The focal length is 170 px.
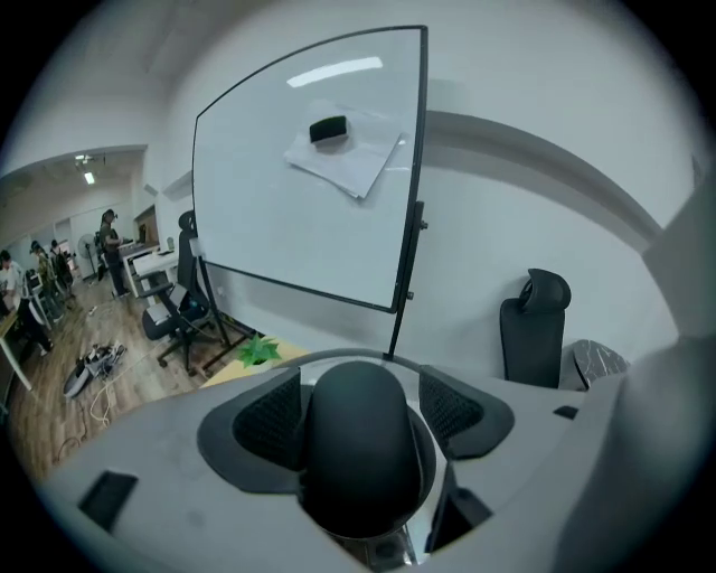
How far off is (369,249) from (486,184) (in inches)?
21.66

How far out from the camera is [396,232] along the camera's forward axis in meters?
0.42

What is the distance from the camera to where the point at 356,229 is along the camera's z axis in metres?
0.46

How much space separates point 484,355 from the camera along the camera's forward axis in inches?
30.53

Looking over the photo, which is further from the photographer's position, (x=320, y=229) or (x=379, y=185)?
(x=320, y=229)

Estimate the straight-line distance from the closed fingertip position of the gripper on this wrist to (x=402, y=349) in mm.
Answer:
911

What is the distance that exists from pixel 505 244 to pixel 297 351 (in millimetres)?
878

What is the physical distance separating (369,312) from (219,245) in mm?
864

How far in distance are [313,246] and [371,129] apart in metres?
0.37

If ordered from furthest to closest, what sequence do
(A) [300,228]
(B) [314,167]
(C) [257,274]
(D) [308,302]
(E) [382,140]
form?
(D) [308,302] > (C) [257,274] > (A) [300,228] > (B) [314,167] > (E) [382,140]

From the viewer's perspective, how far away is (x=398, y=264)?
45.5 centimetres

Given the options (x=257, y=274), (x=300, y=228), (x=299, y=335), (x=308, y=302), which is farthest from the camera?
(x=299, y=335)

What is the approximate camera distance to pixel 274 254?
0.59 metres

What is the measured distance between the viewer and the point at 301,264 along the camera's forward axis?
56.7 cm

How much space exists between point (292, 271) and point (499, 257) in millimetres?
840

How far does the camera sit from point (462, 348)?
80.7 centimetres

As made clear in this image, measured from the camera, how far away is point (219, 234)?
0.67 metres

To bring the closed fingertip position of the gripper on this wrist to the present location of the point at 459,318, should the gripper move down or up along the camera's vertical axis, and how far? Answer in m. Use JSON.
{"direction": "down", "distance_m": 0.106}

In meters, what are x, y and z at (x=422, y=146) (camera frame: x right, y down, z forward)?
(0.145, -0.337, 0.325)

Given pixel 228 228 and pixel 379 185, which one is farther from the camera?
pixel 228 228

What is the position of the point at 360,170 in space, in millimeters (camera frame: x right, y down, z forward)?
(-3, -296, 384)

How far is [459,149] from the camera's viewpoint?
1.619 ft

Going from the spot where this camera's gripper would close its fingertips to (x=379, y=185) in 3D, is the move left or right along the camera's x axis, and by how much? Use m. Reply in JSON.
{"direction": "right", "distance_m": 0.037}

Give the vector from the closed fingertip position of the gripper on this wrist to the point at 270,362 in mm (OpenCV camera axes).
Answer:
(-244, 143, 272)

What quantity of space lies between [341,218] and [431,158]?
1.515 feet

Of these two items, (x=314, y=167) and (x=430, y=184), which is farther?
(x=430, y=184)

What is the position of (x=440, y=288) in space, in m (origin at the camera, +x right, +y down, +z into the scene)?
(0.359, 0.010, 0.734)
